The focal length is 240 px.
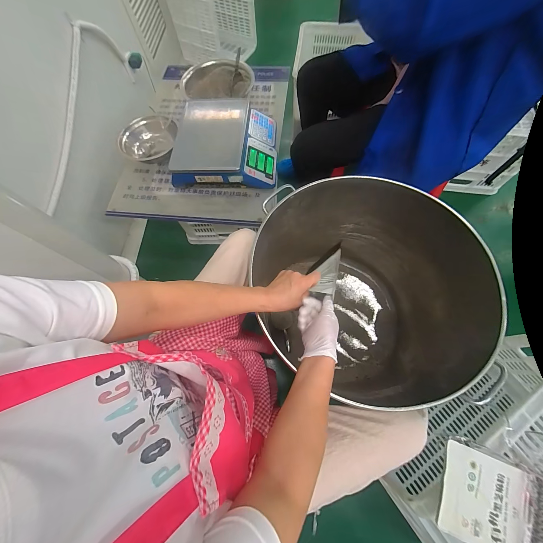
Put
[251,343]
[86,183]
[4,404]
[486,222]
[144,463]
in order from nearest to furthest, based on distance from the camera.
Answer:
1. [4,404]
2. [144,463]
3. [251,343]
4. [86,183]
5. [486,222]

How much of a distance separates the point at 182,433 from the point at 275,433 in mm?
157

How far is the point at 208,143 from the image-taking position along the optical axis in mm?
803

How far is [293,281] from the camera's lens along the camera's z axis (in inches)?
18.54

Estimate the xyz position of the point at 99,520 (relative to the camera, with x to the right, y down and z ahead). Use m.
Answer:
(-0.112, 0.162, 0.157)

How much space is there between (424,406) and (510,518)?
253mm

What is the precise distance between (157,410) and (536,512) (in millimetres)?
667

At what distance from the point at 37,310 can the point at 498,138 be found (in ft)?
3.34

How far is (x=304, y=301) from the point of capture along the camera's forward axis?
0.48 meters

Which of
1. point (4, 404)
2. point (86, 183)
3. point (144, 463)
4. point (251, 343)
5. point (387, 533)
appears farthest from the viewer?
point (86, 183)

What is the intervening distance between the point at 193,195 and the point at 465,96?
30.86 inches

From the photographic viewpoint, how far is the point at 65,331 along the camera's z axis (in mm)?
240

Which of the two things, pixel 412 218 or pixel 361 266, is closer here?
pixel 412 218

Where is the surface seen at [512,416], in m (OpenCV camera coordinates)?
(0.496, 0.299, 0.495)

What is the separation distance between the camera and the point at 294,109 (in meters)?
1.17

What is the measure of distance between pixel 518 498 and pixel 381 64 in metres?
1.05

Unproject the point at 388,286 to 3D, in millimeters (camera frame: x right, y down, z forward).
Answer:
(472, 62, 967)

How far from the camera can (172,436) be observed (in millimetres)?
225

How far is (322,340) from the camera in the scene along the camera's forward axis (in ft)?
1.42

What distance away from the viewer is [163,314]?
14.37 inches

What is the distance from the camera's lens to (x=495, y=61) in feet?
1.75

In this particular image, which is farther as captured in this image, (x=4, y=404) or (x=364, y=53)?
(x=364, y=53)
